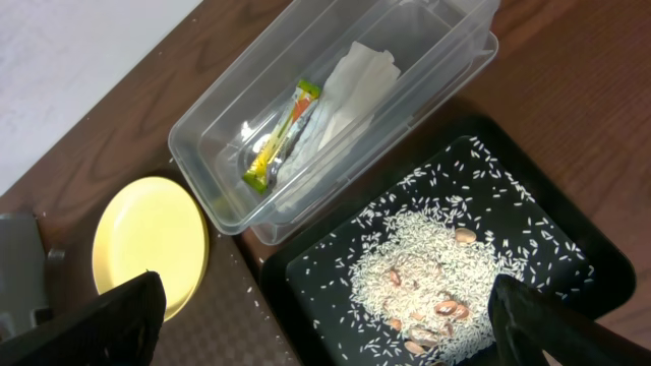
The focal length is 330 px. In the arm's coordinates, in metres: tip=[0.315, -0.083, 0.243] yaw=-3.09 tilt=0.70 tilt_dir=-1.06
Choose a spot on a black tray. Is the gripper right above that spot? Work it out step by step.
Black tray: pixel (301, 303)
Where the gripper would land: (411, 262)
Offset right in the image ~ -0.118 m
Offset up in the image ~ -0.046 m
Image right, in the arm's axes = (cos(yaw), sin(yaw)) = (cos(-3.09), sin(-3.09)) = (-0.999, -0.052)
Image up, in the arm's axes = (-sin(yaw), cos(yaw)) = (0.052, -0.999)
Move = offset right * image right + offset up * image up = -0.118 * (-0.999, -0.052) + (-0.046) * (0.052, -0.999) = (0.115, 0.052) m
New position = tip + move = (0.315, -0.083) + (0.115, 0.052) = (0.430, -0.031) m
Distance to move = sqrt(0.115**2 + 0.052**2) = 0.126 m
Lined up (within 0.02 m)? 0.126 >= 0.02, so no
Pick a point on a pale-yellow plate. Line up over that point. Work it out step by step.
Pale-yellow plate: pixel (150, 235)
Where the gripper would land: (411, 262)
Offset right in the image ~ -0.336 m
Offset up in the image ~ 0.027 m
Image right, in the arm's axes = (cos(yaw), sin(yaw)) = (cos(-3.09), sin(-3.09)) = (-0.999, -0.052)
Image up, in the arm's axes = (-sin(yaw), cos(yaw)) = (0.052, -0.999)
Move = offset right * image right + offset up * image up = -0.336 * (-0.999, -0.052) + 0.027 * (0.052, -0.999) = (0.337, -0.010) m
New position = tip + move = (0.315, -0.083) + (0.337, -0.010) = (0.652, -0.093) m
Distance to move = sqrt(0.337**2 + (-0.010)**2) = 0.337 m
Lined up before the move (within 0.02 m)? 0.337 >= 0.02, so no
